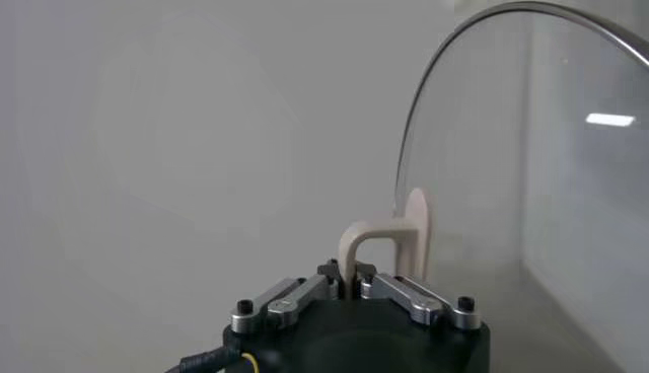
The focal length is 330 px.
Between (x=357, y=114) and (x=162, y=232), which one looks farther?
(x=162, y=232)

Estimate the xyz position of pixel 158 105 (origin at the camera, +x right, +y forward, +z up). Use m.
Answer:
(-0.320, 0.627, 0.158)

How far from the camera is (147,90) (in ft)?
2.038

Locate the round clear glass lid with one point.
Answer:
[527, 153]

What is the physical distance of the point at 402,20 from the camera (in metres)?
0.537

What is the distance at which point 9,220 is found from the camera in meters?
0.743

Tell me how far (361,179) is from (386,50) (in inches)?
8.88

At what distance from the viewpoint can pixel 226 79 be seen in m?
0.599

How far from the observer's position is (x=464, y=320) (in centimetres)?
15.4

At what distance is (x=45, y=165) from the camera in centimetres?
69.4

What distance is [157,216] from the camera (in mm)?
691

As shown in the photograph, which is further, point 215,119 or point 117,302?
point 117,302

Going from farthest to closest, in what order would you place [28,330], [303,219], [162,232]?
[28,330] → [162,232] → [303,219]

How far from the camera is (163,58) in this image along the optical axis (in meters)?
0.601

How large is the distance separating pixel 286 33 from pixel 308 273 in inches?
17.81

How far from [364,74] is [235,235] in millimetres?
401

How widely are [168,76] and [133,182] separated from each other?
0.760 ft

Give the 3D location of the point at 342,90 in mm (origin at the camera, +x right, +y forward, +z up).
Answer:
(25, 578, 171)
